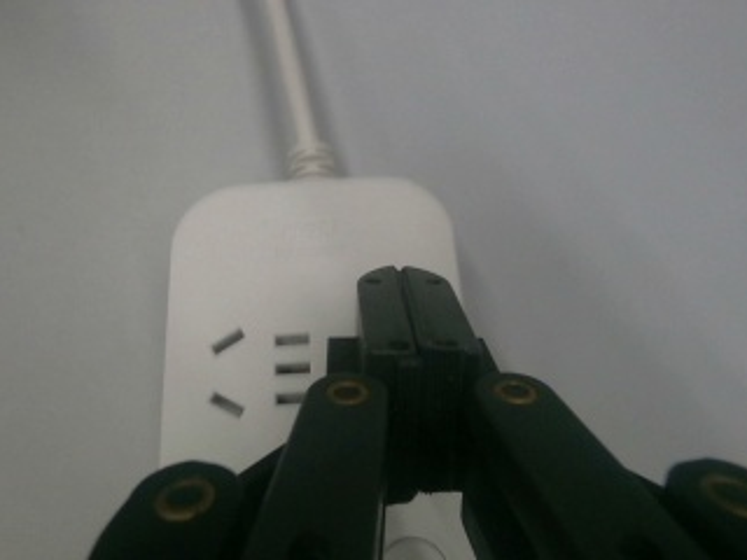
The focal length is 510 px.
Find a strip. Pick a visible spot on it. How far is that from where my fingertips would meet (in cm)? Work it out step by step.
Where the fingertips would meet: at (382, 309), depth: about 11.2 cm
Strip: at (304, 255), depth: about 12.0 cm
Forward = object depth - fingertip depth = 12.0 - 11.2 = 0.8 cm
Right of the fingertips: about -1.8 cm
Down from the fingertips: about -1.2 cm
Distance = sqrt(forward^2 + right^2 + down^2) = sqrt(0.8^2 + (-1.8)^2 + (-1.2)^2) = 2.3 cm
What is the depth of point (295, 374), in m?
0.111
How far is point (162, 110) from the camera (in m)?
0.171
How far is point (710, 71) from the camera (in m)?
0.178
